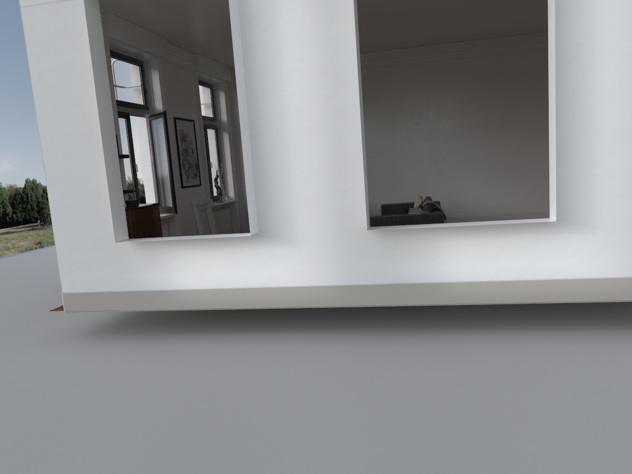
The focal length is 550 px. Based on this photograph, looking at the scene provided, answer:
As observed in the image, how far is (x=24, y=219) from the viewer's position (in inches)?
430

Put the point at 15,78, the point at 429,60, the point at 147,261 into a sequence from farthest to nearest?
the point at 429,60, the point at 15,78, the point at 147,261

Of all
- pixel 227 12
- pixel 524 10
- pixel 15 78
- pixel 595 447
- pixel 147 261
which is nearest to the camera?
pixel 595 447

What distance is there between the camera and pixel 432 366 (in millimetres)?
5273

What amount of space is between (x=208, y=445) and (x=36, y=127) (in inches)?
383

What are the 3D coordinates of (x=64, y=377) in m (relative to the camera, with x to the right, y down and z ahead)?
(-2.62, 1.34, 5.71)

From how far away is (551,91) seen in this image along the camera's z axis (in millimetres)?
5305

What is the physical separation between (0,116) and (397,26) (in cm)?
768

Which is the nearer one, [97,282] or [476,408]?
[476,408]

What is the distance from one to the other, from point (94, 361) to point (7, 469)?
88.7 inches

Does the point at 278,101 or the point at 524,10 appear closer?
the point at 278,101

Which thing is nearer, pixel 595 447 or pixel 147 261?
pixel 595 447

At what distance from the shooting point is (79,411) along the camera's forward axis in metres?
4.84

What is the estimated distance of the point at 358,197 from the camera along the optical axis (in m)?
5.97

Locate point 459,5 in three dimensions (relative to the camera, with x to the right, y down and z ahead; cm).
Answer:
(235, -399, 895)

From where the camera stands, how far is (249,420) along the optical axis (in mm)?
4417

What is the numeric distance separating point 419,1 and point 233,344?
6027 mm

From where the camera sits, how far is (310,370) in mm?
5391

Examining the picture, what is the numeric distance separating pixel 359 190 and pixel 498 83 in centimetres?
748

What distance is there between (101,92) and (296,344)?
3.59m

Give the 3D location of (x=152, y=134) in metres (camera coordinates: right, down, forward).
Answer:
(-2.92, -2.05, 9.77)

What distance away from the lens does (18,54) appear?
10949 mm

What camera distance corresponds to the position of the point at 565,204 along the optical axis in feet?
18.3
